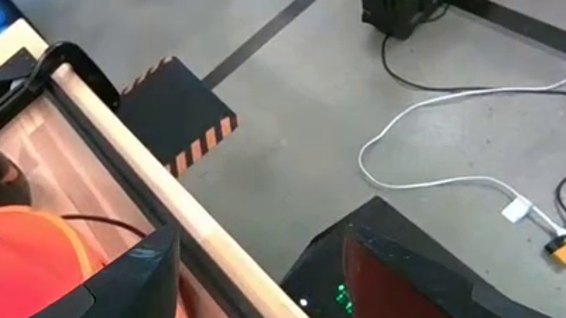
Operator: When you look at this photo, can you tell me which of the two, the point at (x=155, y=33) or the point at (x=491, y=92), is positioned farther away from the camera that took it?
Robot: point at (x=155, y=33)
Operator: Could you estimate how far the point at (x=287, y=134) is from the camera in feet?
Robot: 4.8
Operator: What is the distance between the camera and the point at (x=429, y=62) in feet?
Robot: 4.9
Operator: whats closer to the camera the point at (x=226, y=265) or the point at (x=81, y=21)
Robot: point at (x=226, y=265)
